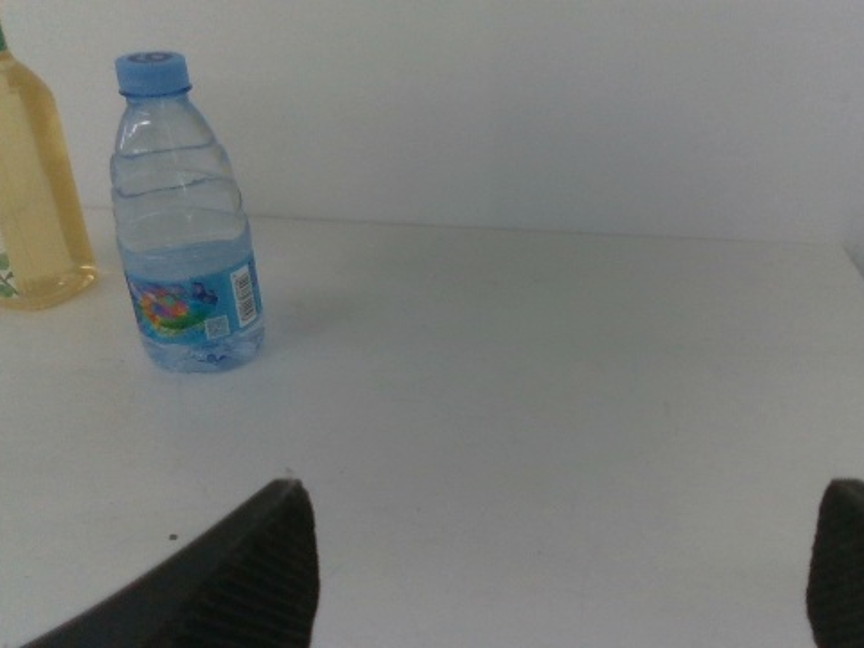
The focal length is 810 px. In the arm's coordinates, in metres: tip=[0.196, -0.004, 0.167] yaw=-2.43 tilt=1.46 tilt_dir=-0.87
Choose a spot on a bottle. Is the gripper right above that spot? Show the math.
Bottle: at (180, 216)
Spot straight below the gripper: below the image
Offset right in the image ≈ -0.173 m
Offset up in the image ≈ 0.291 m
Image right, in the arm's axes = (cos(yaw), sin(yaw)) = (cos(-2.43), sin(-2.43)) = (-0.757, -0.653)
Image up, in the arm's axes = (-sin(yaw), cos(yaw)) = (0.653, -0.757)
Move = offset right * image right + offset up * image up = -0.173 * (-0.757, -0.653) + 0.291 * (0.653, -0.757) = (0.321, -0.107) m
Target = tip + move = (0.196, -0.004) + (0.321, -0.107) = (0.517, -0.111) m
Length of the move = sqrt(0.321^2 + (-0.107)^2) = 0.338 m
Lined up (within 0.02 m)? 0.338 >= 0.02, so no
